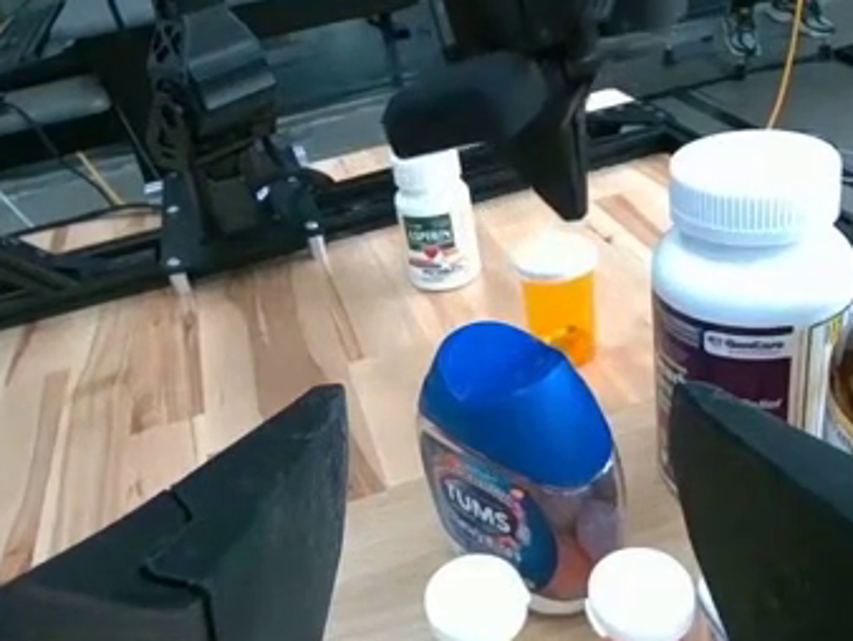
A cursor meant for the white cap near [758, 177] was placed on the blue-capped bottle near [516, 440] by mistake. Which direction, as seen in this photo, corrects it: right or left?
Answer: right
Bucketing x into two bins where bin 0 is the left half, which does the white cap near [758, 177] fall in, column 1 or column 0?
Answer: column 1
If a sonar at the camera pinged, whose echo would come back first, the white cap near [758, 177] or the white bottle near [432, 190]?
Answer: the white cap
